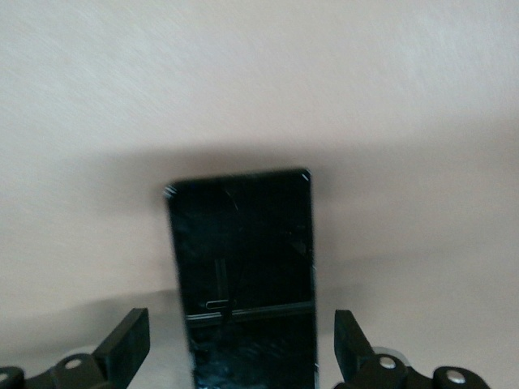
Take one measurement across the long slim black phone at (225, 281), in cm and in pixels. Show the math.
Actual size ≈ 6.4 cm
Edges: (179, 283), (313, 278)
Apparent size = √((313 - 179)² + (283 - 278)²) = 134 px
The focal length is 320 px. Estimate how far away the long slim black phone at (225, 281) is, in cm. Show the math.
Distance from the camera = focal length · actual size / apparent size = 320 · 6.4 / 134 = 15.3 cm
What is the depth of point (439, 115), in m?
0.17
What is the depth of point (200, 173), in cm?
15.4
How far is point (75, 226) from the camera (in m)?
0.15
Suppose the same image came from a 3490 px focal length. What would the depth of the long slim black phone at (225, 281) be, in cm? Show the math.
Distance from the camera = focal length · actual size / apparent size = 3490 · 6.4 / 134 = 166.7 cm
